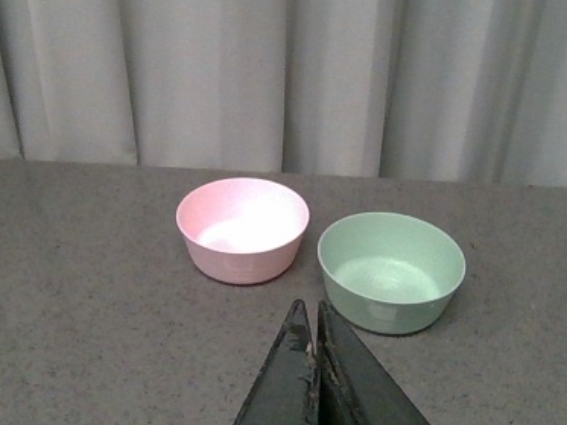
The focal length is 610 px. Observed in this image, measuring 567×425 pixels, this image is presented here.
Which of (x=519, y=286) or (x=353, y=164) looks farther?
(x=353, y=164)

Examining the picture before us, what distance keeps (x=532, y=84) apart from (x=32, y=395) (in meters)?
0.59

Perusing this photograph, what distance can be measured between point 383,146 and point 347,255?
21.0cm

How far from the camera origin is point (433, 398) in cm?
43.9

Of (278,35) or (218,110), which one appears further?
(218,110)

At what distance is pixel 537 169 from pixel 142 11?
1.586 ft

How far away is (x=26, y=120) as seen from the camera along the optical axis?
69.4 centimetres

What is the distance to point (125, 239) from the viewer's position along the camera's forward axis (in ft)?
1.91

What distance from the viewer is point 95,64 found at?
62.8 centimetres

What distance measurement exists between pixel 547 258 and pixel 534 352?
129mm

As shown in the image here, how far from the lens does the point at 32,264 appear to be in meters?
0.55

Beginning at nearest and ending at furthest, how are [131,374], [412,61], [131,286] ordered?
[131,374]
[131,286]
[412,61]

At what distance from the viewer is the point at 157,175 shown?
0.68 meters

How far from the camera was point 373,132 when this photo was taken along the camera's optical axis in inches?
26.63

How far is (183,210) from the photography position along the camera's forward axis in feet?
1.81

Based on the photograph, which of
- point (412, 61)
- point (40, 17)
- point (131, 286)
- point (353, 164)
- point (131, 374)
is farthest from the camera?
point (353, 164)

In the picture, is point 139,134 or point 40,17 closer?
point 40,17

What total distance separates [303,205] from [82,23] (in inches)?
11.61

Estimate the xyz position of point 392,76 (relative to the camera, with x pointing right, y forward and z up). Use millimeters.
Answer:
(118, 659, 148)

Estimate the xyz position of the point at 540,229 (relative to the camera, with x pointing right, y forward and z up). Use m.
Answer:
(0.255, 0.618, -0.017)

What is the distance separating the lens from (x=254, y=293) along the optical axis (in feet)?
1.72

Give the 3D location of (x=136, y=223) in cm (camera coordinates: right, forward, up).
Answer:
(-14.9, 60.5, -1.1)

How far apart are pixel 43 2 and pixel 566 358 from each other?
568 mm
